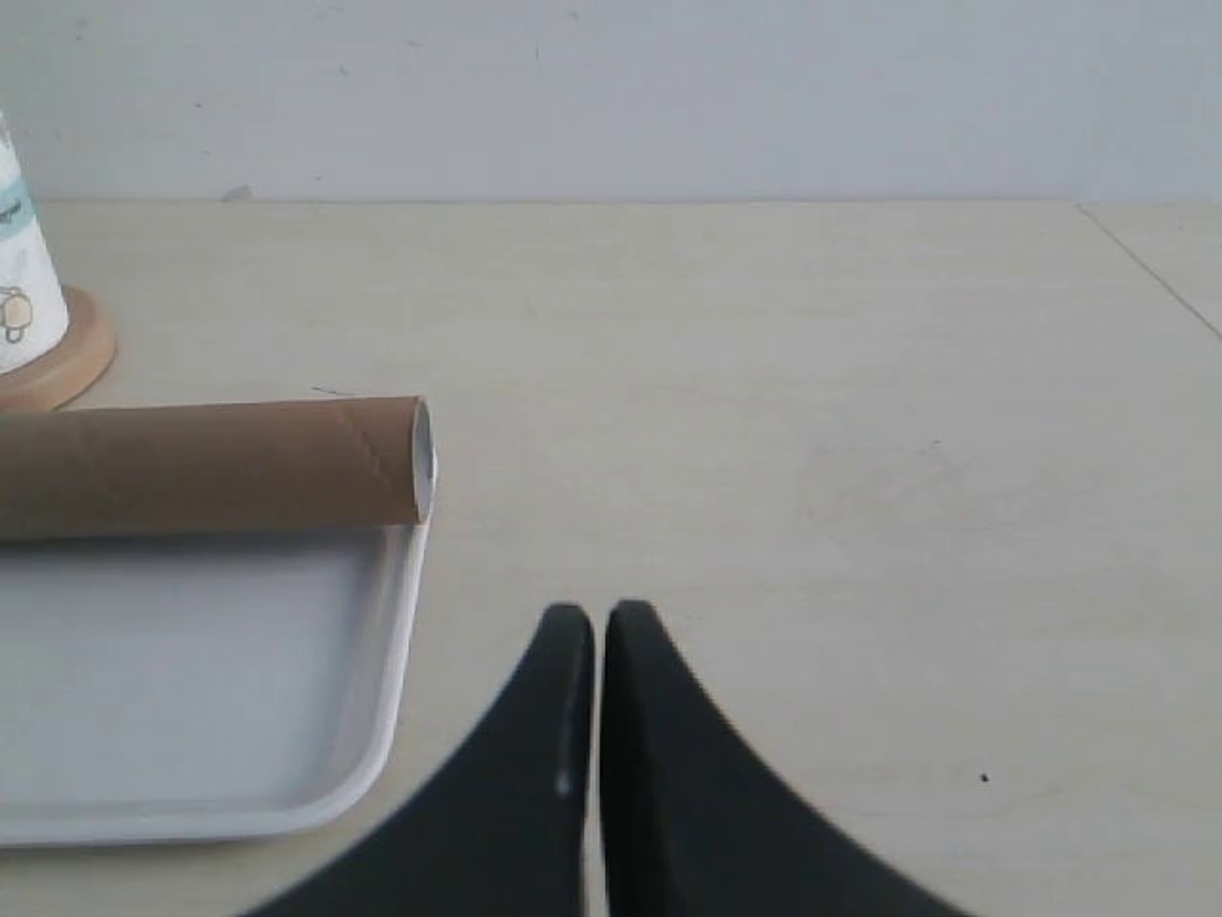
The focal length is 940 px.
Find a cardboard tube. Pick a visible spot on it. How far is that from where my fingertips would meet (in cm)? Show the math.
Where the fingertips would meet: at (604, 670), depth ≈ 12.0 cm
Cardboard tube: at (291, 463), depth ≈ 34.5 cm
Forward = object depth - fingertip depth = 34.5 - 12.0 = 22.5 cm
Right of the fingertips ≈ -11.5 cm
Down from the fingertips ≈ -1.6 cm
Straight-line distance = √(forward² + right² + down²) = √(22.5² + (-11.5)² + (-1.6)²) = 25.3 cm
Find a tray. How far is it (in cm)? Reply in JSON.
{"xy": [201, 686], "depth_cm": 32.7}
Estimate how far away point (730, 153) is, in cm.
64.4
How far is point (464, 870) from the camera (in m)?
0.063
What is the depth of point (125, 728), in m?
0.313
